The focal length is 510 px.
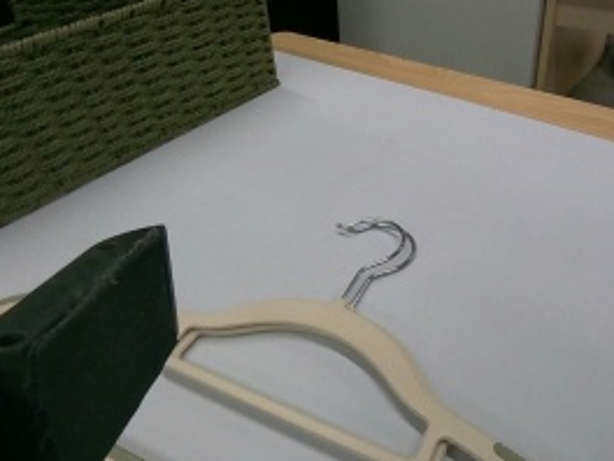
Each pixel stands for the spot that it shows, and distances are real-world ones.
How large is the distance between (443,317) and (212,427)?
13.2 cm

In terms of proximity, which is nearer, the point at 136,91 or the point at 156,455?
the point at 156,455

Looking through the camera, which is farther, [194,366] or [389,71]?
[389,71]

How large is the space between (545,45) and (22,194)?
1.407m

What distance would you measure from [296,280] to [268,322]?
0.038 meters

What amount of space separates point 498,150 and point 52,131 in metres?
0.350

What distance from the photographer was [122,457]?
0.809ft

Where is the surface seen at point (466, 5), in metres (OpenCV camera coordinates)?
(0.472, -0.667, 1.430)

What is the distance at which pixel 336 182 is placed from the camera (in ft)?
1.297

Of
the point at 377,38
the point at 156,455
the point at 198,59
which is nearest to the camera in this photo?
the point at 156,455

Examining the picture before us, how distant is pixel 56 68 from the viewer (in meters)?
0.392

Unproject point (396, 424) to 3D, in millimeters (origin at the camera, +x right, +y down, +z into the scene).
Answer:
(43, 91, 237)

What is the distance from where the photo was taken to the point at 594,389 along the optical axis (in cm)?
23.1

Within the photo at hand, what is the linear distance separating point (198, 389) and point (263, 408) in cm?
3.8

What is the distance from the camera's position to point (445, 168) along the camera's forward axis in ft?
1.269

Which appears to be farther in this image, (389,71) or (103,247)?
(389,71)

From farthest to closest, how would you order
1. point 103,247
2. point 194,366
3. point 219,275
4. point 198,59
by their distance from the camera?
point 198,59
point 219,275
point 194,366
point 103,247

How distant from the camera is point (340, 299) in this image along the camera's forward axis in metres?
0.302

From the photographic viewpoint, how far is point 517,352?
254 mm

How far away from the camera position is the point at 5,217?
0.407m

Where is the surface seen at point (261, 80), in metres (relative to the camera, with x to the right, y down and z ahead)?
(-0.046, -0.155, 0.525)

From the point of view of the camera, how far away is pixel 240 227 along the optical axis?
14.59 inches

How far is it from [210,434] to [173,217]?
7.24 inches
